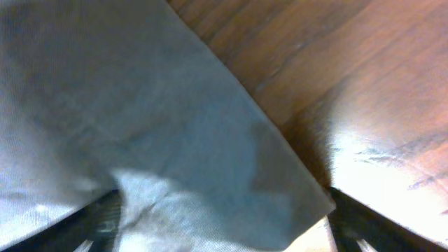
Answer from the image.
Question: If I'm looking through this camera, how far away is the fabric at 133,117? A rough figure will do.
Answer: 83 mm

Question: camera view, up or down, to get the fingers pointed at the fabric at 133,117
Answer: Up

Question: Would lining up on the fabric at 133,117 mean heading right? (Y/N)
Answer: N

